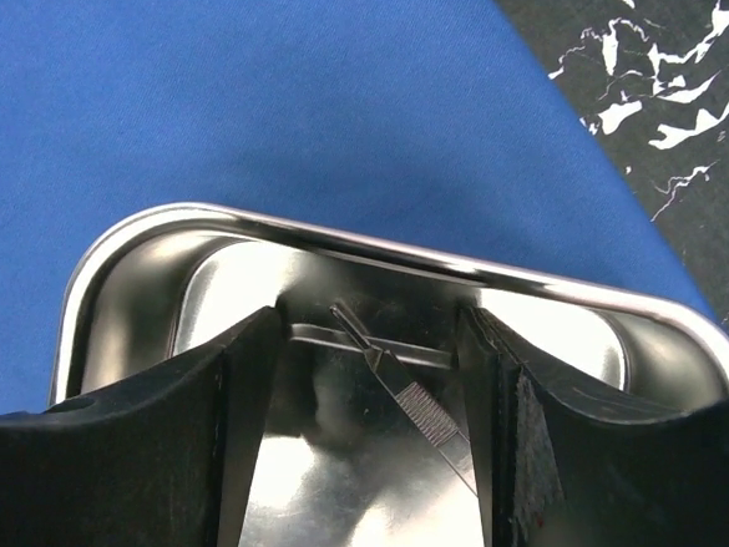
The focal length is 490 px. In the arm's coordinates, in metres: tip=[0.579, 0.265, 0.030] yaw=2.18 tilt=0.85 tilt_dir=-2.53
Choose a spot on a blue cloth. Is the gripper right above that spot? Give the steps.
Blue cloth: pixel (360, 94)
Going straight down, the gripper lands at: (369, 314)
Error right in the image: about -0.002 m
Error up in the image: about 0.066 m
Image right, in the arm's axes = (cos(yaw), sin(yaw)) = (cos(2.18), sin(2.18)) = (-0.572, 0.820)
Image up, in the arm's axes = (-sin(yaw), cos(yaw)) = (-0.820, -0.572)
Move = error right * image right + error up * image up = -0.002 * (-0.572, 0.820) + 0.066 * (-0.820, -0.572) = (-0.053, -0.039) m
Target = tip + move = (0.579, 0.265) + (-0.053, -0.039) = (0.526, 0.226) m
Length of the move = sqrt((-0.053)^2 + (-0.039)^2) = 0.066 m
Lined up (within 0.02 m)? 0.066 >= 0.02, so no
